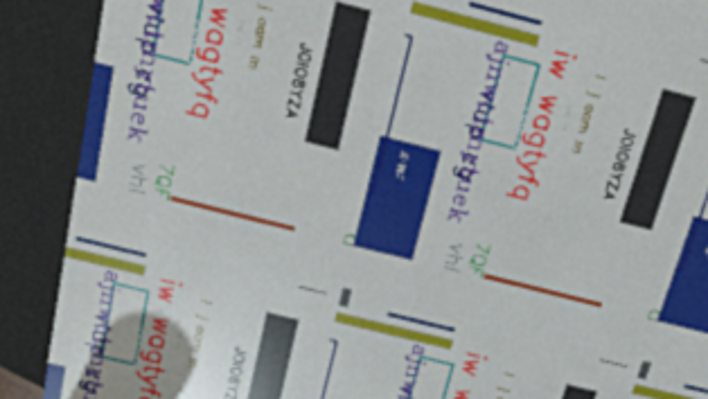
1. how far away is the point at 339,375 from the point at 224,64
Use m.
0.116 m
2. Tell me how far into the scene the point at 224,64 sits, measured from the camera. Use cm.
29.4 cm
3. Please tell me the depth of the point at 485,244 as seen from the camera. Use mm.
300 mm
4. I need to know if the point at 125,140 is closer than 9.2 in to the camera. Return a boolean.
False
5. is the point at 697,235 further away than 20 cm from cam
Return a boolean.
True
